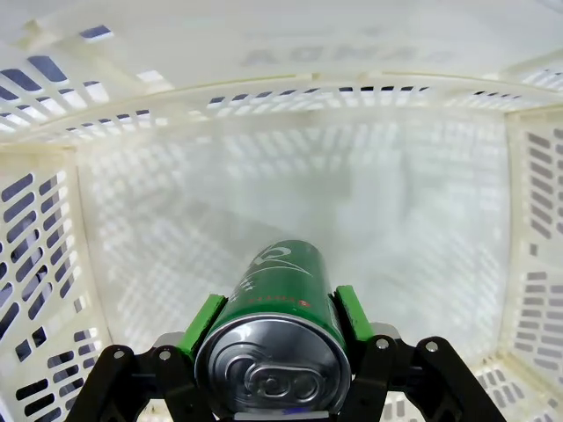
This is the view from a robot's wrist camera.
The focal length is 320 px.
Question: How distant is the surface at (397,205) from the surface at (47,353)? No need to be exact.
Answer: 0.26 m

Question: Which is closer: the surface at (207,123), the surface at (432,323)?
Answer: The surface at (207,123)

Question: Depth reading at the surface at (20,249)? No need to be exact.
Answer: 0.14 m

Question: From where this photo was taken, how far away is the surface at (397,205)? No need to be exact.
Answer: 0.22 m

Question: Determine whether the surface at (271,94) is located at a distance greater than 0.066 m from the camera. (Y/N)
Answer: Y

Question: Depth of the surface at (441,15) from the viewer? No need to be exact.
Answer: 0.06 m

